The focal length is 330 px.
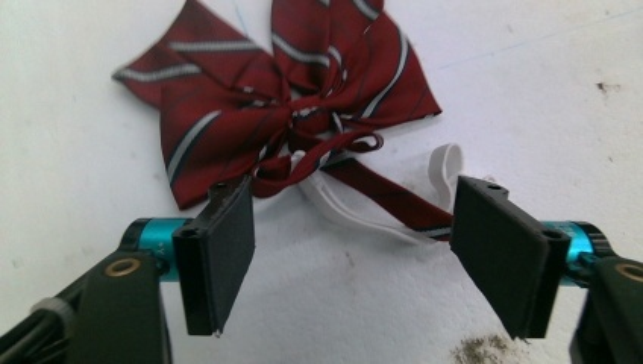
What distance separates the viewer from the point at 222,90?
154 mm

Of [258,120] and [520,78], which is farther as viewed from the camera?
[520,78]

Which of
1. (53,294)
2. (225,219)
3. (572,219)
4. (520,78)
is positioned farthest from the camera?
(520,78)

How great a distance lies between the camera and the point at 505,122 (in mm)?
167

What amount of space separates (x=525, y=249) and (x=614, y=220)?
12.2 centimetres

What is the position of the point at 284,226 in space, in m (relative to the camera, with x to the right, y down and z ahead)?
(-0.016, 0.019, 0.143)

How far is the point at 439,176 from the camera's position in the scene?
141mm

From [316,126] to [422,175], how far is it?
0.180 feet

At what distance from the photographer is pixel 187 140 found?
140 mm

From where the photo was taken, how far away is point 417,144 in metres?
0.160

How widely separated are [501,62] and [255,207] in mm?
154

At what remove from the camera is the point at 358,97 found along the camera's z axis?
0.150 m

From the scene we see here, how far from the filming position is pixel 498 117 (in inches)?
6.62

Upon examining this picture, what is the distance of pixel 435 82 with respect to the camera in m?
0.174

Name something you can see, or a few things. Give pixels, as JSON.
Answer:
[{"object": "red striped bow tie", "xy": [288, 97]}]

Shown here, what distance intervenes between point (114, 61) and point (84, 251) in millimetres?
98

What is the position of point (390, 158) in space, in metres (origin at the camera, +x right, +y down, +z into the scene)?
(0.033, -0.011, 0.157)

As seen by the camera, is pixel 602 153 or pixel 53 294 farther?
pixel 602 153
